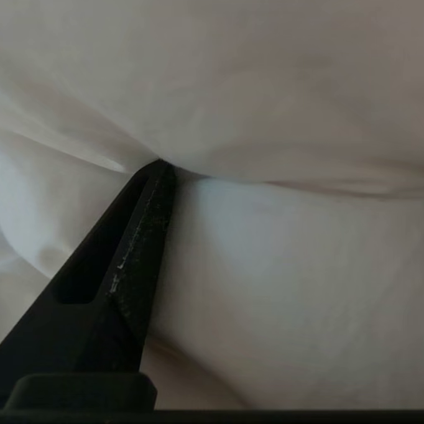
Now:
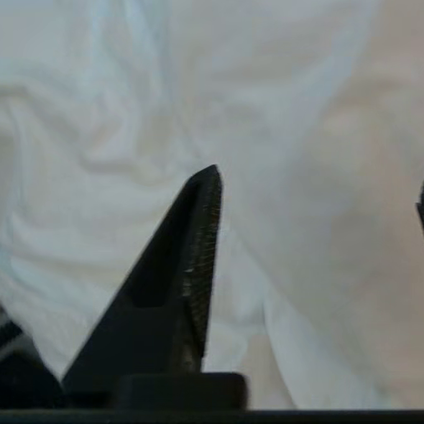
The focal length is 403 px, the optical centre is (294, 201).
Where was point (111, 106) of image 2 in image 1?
out of view
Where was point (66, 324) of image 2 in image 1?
out of view
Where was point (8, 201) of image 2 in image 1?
out of view
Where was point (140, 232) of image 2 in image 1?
out of view
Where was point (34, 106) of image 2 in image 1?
out of view
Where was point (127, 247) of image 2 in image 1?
out of view
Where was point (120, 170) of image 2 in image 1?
out of view
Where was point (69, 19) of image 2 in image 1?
out of view
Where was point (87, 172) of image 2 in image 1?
out of view
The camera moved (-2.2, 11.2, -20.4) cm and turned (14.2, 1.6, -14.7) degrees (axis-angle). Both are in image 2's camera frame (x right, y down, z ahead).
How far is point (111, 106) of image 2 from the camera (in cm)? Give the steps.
Same point in image 1: out of view, so can't triangulate
Depth ~ 28.5 cm
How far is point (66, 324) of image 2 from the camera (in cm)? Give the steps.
Same point in image 1: out of view, so can't triangulate
Depth ~ 34.1 cm
